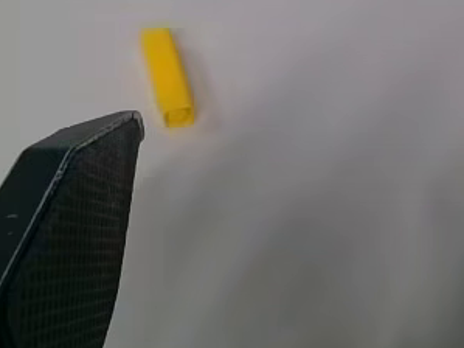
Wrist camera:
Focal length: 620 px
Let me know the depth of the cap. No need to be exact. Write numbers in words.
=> Seventeen centimetres
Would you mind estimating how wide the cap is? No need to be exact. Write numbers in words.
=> One centimetre
